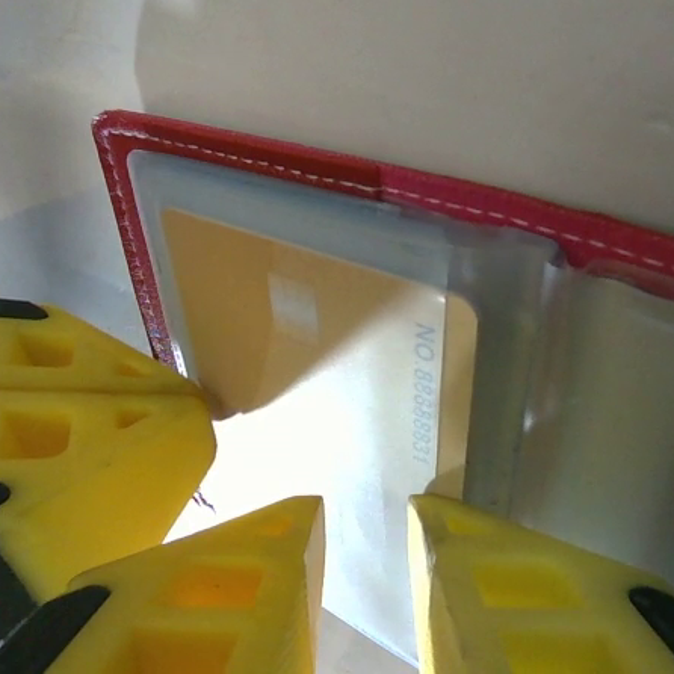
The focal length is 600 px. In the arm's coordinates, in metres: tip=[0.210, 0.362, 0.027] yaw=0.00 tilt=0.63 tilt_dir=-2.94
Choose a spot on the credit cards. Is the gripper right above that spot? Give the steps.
Credit cards: pixel (321, 357)
Going straight down, the gripper lands at: (383, 507)
Error right in the image ≈ -0.012 m
Error up in the image ≈ 0.026 m
Image right, in the arm's axes = (cos(yaw), sin(yaw)) = (cos(0.00), sin(0.00)) = (1.000, 0.000)
Image up, in the arm's axes = (-sin(yaw), cos(yaw)) = (0.000, 1.000)
Move = error right × image right + error up × image up = -0.012 × (1.000, 0.000) + 0.026 × (0.000, 1.000) = (-0.012, 0.026) m
New position = tip + move = (0.210, 0.362) + (-0.012, 0.026) = (0.198, 0.388) m
Length of the move = √((-0.012)² + 0.026²) = 0.029 m
Lined up (within 0.02 m)? 0.029 ≥ 0.02, so no
